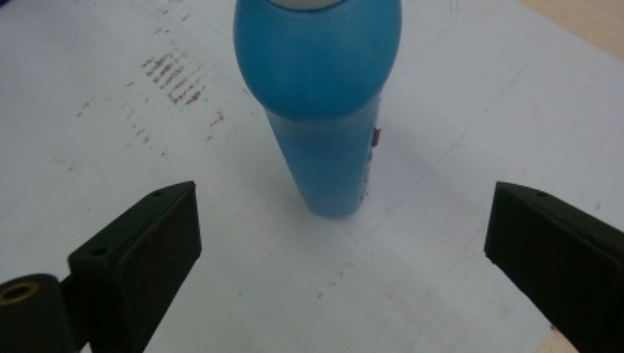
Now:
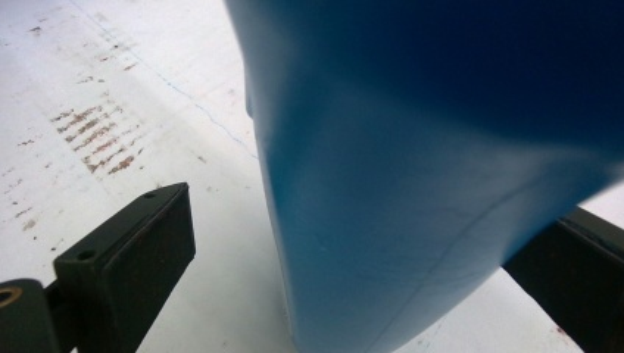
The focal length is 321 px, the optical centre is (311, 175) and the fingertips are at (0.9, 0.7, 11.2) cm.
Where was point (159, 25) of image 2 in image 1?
out of view
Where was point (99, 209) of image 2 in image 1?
[184, 129]
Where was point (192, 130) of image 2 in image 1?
[236, 69]
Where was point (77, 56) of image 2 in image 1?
[146, 10]
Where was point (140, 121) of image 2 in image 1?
[200, 63]
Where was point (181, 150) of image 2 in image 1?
[231, 85]
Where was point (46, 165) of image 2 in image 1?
[146, 100]
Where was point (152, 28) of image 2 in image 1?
out of view
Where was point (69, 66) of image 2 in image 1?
[143, 20]
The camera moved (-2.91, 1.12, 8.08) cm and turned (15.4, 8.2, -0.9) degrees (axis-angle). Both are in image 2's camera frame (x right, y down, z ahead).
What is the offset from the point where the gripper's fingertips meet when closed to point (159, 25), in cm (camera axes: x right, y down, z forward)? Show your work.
In image 1: out of view, so can't triangulate
Depth ~ 27.8 cm
Right of the camera ~ -13.3 cm
Down from the camera ~ -13.2 cm
Offset = (right, down, depth) - fingertips = (-13.3, -13.2, 27.8) - (0.9, 0.7, 11.2) = (-14.2, -13.9, 16.6) cm
Is that point where the fingertips would close? no
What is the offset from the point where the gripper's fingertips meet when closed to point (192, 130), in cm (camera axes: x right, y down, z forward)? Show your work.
In image 1: (236, 69)
Lens distortion: small
Without the rotation = (236, 69) rotated by (-15.4, -8.2, 0.9) degrees = (192, 155)
Disparity in y = 155 - 130 = 25 px
Pixels from centre = 155 - 175 = -20 px
Depth = (focal length * move down - pixels from centre * move ahead) / disparity = (321 * 1.12 - (-20) * 8.08) / 25 = (359.52 - (-161.6)) / 25 = 521.12 / 25 = 20.8 cm
Right of the camera = (x - centre x) * depth / focal length = (192 - 311) * 20.8 / 321 = -7.7 cm
Down from the camera = (y - centre y) * depth / focal length = (130 - 175) * 20.8 / 321 = -2.9 cm
Offset = (right, down, depth) - fingertips = (-7.7, -2.9, 20.8) - (0.9, 0.7, 11.2) = (-8.6, -3.6, 9.6) cm
Is that point where the fingertips would close? no
